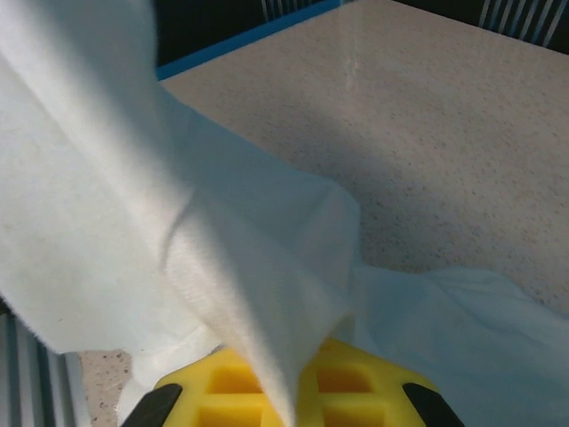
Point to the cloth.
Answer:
(196, 221)

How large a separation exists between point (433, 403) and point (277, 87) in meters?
0.531

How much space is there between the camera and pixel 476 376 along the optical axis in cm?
22.7

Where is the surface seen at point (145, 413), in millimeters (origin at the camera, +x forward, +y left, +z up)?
(56, 23, -32)

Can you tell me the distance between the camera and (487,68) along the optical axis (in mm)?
489

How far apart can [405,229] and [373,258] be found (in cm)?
4.7

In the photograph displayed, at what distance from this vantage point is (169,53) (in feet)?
2.180

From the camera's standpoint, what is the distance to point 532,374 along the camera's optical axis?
22.7 cm

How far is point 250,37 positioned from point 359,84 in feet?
0.982

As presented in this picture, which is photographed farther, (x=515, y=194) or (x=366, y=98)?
(x=366, y=98)

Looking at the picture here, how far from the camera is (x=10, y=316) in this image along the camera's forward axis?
0.336 metres

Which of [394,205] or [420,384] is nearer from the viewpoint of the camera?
[420,384]

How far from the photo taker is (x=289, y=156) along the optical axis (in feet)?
1.405

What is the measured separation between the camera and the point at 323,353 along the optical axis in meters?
0.075

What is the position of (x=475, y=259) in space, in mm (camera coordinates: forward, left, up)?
(304, -166, -37)

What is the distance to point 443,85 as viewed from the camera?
0.478m

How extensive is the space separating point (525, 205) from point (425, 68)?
27.7 centimetres

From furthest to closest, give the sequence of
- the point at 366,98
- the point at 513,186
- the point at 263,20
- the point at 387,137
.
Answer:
1. the point at 263,20
2. the point at 366,98
3. the point at 387,137
4. the point at 513,186
